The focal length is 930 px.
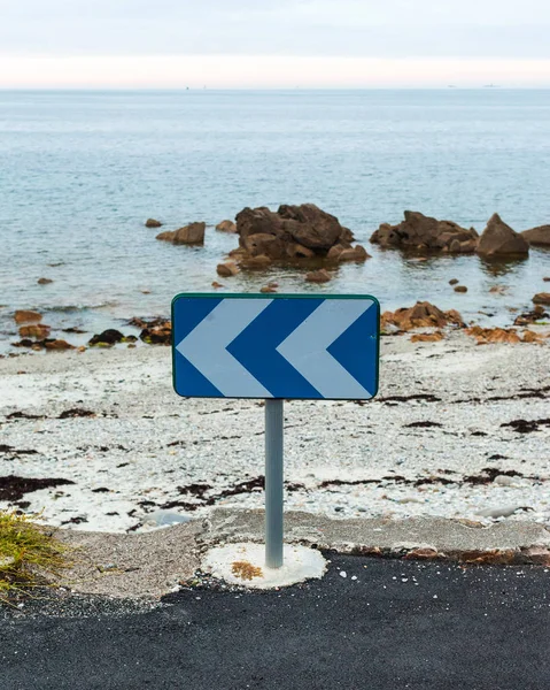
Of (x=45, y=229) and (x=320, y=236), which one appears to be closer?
(x=320, y=236)

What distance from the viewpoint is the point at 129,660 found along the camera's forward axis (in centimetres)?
399

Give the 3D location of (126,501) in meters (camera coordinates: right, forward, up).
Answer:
(-1.18, 7.40, -1.25)

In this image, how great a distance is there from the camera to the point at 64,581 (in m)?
4.76

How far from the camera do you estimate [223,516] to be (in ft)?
19.0

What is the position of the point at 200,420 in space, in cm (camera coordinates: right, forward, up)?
(-92, 1147, -93)

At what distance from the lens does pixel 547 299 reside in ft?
85.4

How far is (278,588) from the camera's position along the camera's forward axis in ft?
15.4

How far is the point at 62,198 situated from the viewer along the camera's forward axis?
5834 cm

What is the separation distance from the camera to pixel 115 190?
6369 centimetres

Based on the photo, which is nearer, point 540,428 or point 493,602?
point 493,602

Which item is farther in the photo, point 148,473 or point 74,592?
point 148,473

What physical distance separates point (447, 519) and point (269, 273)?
84.8 ft

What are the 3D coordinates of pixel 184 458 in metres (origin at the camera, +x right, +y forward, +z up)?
(-0.92, 9.38, -1.15)

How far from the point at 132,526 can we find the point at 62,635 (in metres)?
2.41

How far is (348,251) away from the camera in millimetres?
34438

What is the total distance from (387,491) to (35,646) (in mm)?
3960

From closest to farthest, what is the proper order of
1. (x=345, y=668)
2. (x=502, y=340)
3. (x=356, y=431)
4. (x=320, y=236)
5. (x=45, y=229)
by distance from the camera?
(x=345, y=668), (x=356, y=431), (x=502, y=340), (x=320, y=236), (x=45, y=229)

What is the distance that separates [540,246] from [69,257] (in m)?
18.9

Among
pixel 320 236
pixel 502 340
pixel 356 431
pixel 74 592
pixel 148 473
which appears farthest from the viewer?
pixel 320 236

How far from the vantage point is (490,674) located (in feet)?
12.8

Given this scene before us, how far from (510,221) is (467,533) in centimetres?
4646

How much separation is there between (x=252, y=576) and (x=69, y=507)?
287cm
